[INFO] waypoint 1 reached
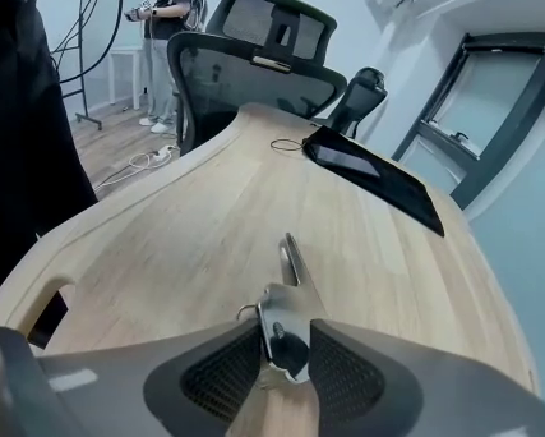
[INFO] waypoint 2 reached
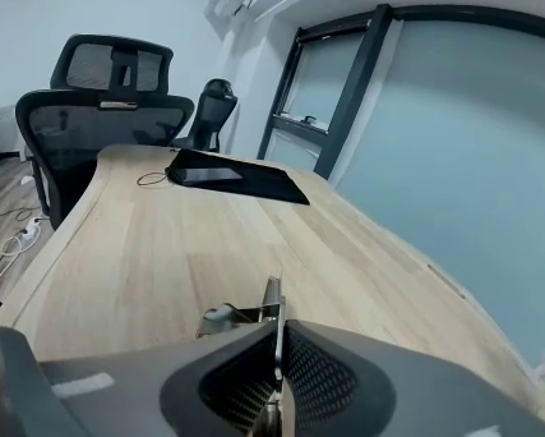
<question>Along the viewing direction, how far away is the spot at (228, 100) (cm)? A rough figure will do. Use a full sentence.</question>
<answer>The distance between the lens and the spot at (228, 100) is 153 cm.</answer>
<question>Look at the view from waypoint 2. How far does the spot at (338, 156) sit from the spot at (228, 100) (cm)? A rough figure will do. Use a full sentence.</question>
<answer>Taking depth into account, the spot at (228, 100) and the spot at (338, 156) are 112 cm apart.</answer>
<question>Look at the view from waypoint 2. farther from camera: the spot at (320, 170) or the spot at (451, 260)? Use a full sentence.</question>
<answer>Comparing the spot at (320, 170) with the spot at (451, 260), the object at greater depth is the spot at (320, 170).</answer>
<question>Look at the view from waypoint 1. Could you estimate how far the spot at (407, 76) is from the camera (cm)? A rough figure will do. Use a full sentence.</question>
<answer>The distance between the lens and the spot at (407, 76) is 108 cm.</answer>
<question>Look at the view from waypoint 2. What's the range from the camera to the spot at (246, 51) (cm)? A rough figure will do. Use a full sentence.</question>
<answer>The distance from the camera to the spot at (246, 51) is 163 cm.</answer>
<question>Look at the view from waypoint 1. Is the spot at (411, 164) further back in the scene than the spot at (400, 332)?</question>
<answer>Yes.</answer>
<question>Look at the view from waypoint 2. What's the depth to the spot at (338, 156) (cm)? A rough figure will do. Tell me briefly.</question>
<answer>The spot at (338, 156) sits 107 cm from the camera.</answer>
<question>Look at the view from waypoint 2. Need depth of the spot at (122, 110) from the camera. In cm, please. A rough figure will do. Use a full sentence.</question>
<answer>The distance between the lens and the spot at (122, 110) is 39 cm.</answer>
